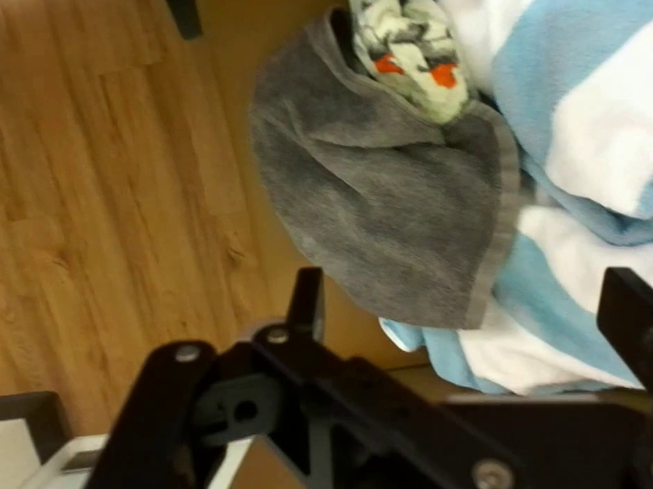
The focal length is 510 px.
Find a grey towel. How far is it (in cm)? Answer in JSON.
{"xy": [392, 185], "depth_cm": 49.8}
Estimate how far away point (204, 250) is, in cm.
119.0
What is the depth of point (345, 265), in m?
0.541
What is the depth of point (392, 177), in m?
0.494
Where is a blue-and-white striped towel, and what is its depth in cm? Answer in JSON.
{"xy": [637, 76], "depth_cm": 39.6}
